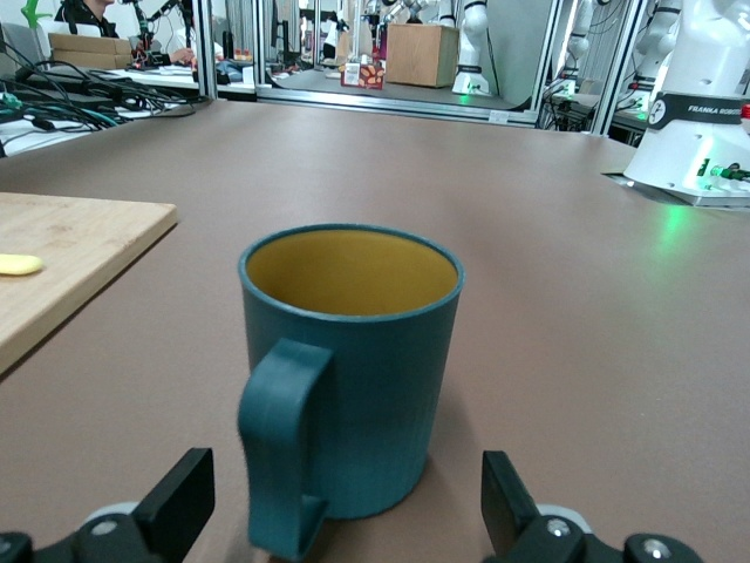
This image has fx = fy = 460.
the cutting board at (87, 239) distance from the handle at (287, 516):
31.7 centimetres
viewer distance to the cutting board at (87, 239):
35.4 centimetres
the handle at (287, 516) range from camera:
13.3 centimetres
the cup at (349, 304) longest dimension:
11.7 centimetres
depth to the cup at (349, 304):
20.4 centimetres
